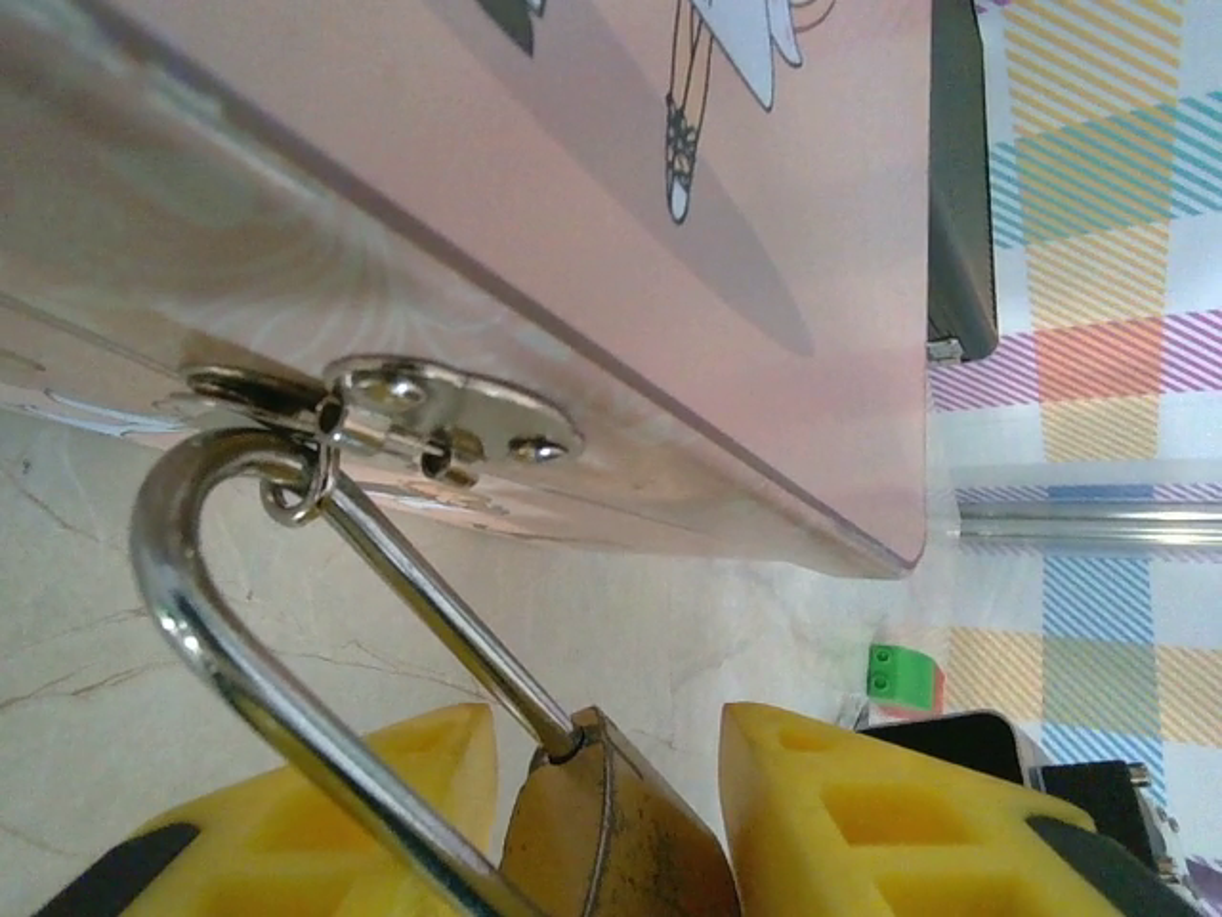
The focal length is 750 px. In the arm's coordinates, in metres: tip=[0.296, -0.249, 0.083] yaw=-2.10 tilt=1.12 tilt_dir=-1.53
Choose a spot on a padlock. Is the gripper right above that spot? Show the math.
Padlock: at (611, 831)
Going straight down, the gripper lands at: (600, 743)
Error right in the picture ~ -0.015 m
Error up in the picture ~ -0.004 m
Picture right, in the arm's axes = (cos(yaw), sin(yaw)) = (cos(-2.10), sin(-2.10)) = (-0.505, -0.863)
Picture up, in the arm's axes = (-sin(yaw), cos(yaw)) = (0.863, -0.505)
Move = error right * picture right + error up * picture up = -0.015 * (-0.505, -0.863) + (-0.004) * (0.863, -0.505) = (0.004, 0.015) m
Goal = tip + move = (0.296, -0.249) + (0.004, 0.015) = (0.300, -0.234) m
Length of the move = sqrt(0.004**2 + 0.015**2) = 0.016 m
Lined up (within 0.02 m)? 0.016 < 0.02, so yes
